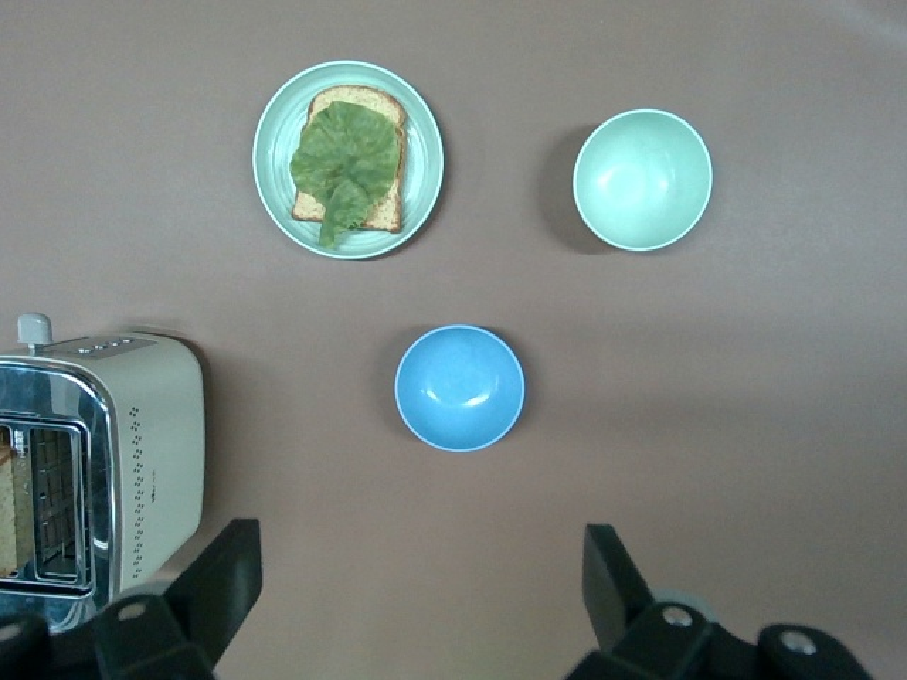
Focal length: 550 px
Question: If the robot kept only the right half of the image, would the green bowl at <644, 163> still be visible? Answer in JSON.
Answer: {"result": "yes"}

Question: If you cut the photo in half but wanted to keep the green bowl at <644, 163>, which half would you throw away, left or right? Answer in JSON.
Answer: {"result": "left"}

